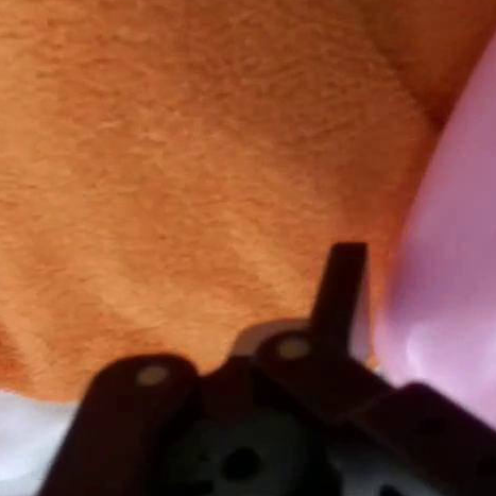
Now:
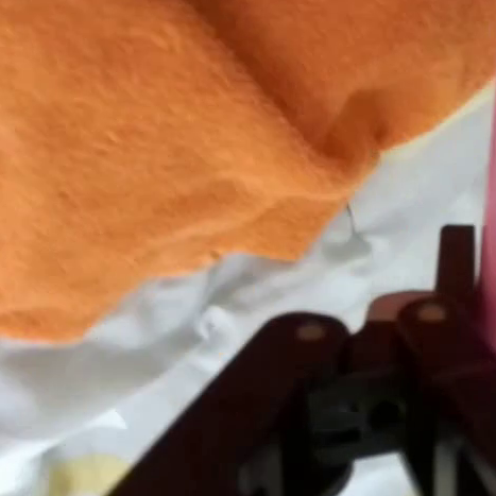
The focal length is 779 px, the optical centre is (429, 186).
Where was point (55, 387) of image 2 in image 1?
hidden
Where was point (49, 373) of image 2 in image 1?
hidden
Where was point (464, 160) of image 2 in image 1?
out of view
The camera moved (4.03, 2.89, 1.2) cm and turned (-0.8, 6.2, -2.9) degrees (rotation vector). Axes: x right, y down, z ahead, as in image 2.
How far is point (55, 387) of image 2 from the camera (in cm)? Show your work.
Match in image 1: hidden, so can't triangulate
Estimated depth ≈ 35.1 cm
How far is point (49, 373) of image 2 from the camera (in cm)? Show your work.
Match in image 1: hidden, so can't triangulate
Estimated depth ≈ 34.8 cm
